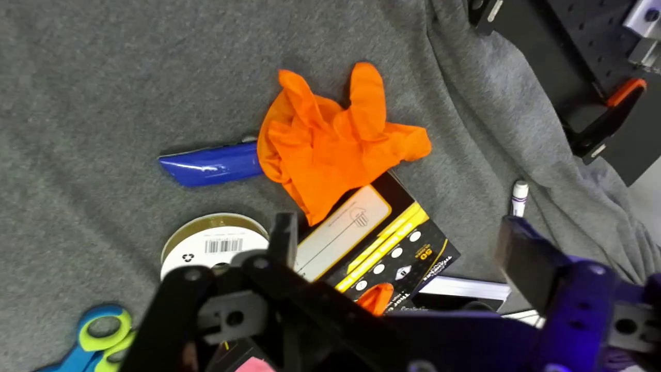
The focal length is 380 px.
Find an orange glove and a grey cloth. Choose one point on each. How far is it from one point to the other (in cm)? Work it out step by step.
Orange glove: pixel (329, 146), depth ≈ 30.9 cm
Grey cloth: pixel (138, 79), depth ≈ 26.3 cm
Offset across the image ≈ 13.8 cm
Depth offset = 30.9 − 26.3 = 4.6 cm
Total distance = √(offset across the image² + depth offset²) = √(13.8² + 4.6²) = 14.5 cm
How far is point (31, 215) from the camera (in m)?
0.28
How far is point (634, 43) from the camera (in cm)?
39.4
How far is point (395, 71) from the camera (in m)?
0.33
